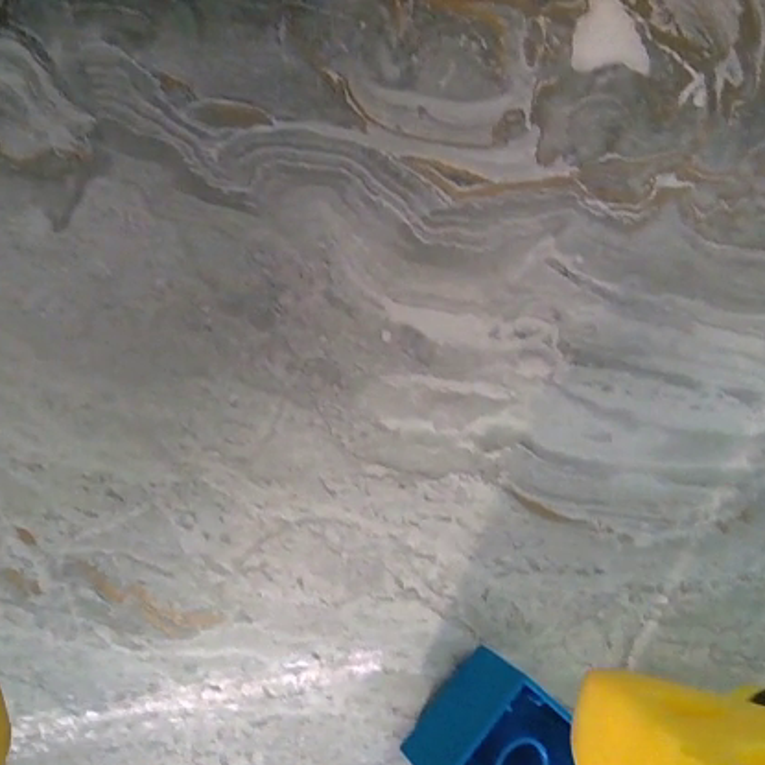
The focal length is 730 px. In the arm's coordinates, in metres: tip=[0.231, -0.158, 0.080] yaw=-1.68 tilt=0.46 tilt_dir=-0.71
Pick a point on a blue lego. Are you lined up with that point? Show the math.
Blue lego: pixel (491, 738)
Going straight down, the gripper lands at: (202, 582)
Gap right in the image ~ 0.060 m
Gap up in the image ~ -0.035 m
Image right, in the arm's axes = (cos(yaw), sin(yaw)) = (cos(-1.68), sin(-1.68)) = (-0.109, -0.994)
Image up, in the arm's axes = (-sin(yaw), cos(yaw)) = (0.994, -0.109)
Move = gap right * image right + gap up * image up = 0.060 * (-0.109, -0.994) + (-0.035) * (0.994, -0.109) = (-0.041, -0.056) m
Goal = tip + move = (0.231, -0.158) + (-0.041, -0.056) = (0.190, -0.214) m
Distance to move = sqrt((-0.041)**2 + (-0.056)**2) = 0.069 m
Lined up (within 0.02 m)? 0.069 >= 0.02, so no
